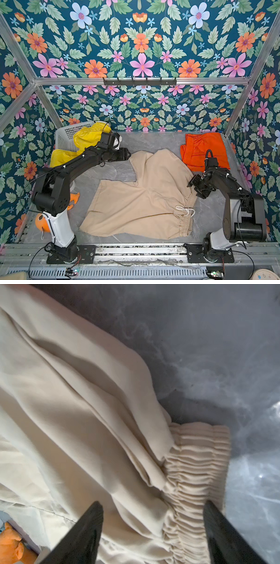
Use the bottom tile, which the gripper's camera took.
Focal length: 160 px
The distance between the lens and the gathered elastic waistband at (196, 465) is 9.0 cm.
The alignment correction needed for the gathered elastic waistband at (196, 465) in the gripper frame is 2.7 cm to the right and 2.5 cm up.
